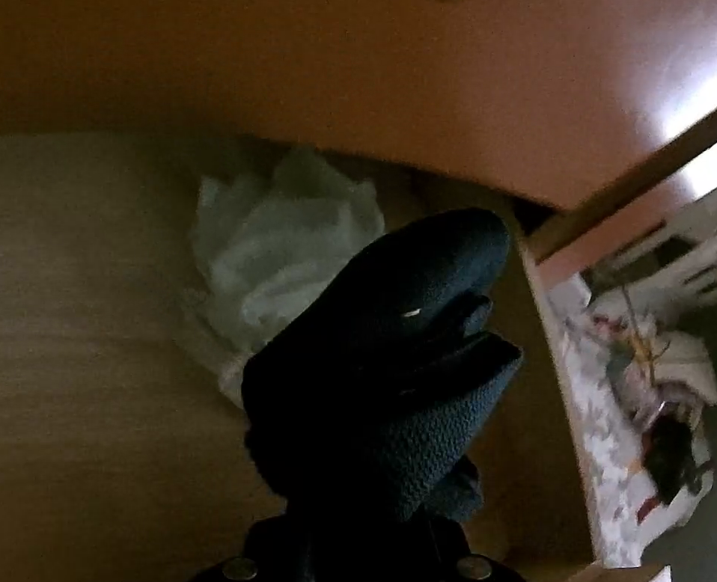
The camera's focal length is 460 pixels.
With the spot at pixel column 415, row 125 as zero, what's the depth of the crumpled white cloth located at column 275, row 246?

The crumpled white cloth located at column 275, row 246 sits 69 mm further back.

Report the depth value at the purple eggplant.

I can't find the purple eggplant in this picture.

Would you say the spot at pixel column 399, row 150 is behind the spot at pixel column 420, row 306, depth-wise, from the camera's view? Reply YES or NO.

YES

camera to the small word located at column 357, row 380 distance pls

I don't see a small word.

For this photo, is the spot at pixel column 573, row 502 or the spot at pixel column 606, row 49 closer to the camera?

The spot at pixel column 606, row 49.

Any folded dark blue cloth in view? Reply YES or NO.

YES

